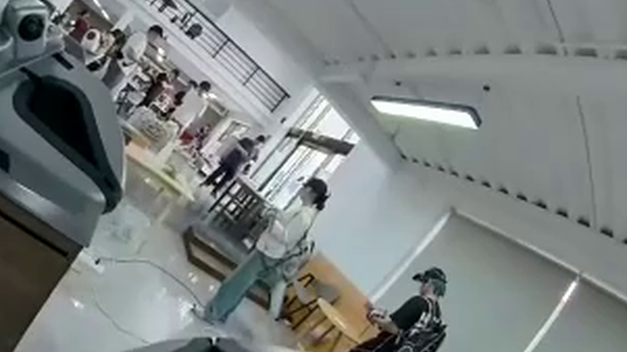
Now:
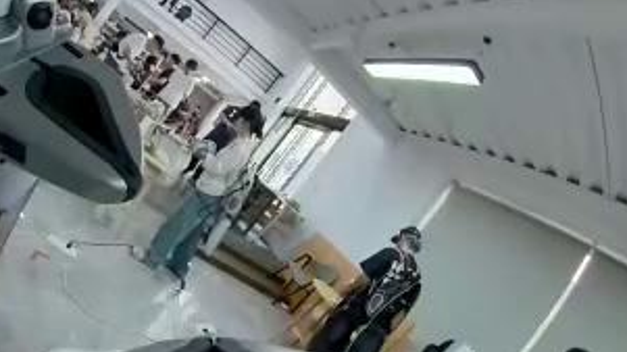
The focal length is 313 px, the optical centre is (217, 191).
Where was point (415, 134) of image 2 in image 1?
[416, 162]
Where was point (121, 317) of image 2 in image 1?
[146, 330]
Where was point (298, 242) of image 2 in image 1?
[302, 262]
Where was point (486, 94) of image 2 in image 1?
[483, 135]
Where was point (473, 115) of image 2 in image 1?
[471, 151]
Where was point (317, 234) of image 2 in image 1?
[319, 254]
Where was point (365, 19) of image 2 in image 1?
[374, 59]
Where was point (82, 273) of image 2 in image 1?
[110, 289]
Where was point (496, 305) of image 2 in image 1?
[487, 326]
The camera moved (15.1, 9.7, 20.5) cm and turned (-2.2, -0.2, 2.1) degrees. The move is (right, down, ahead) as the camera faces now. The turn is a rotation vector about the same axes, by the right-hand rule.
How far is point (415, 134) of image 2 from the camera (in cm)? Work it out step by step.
Same point in image 1: (416, 162)
Lens distortion: too large to triangulate
Depth by eye ≈ 381.2 cm
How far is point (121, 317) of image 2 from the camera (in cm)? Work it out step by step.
Same point in image 1: (146, 330)
Lens distortion: too large to triangulate
Depth by eye ≈ 182.0 cm
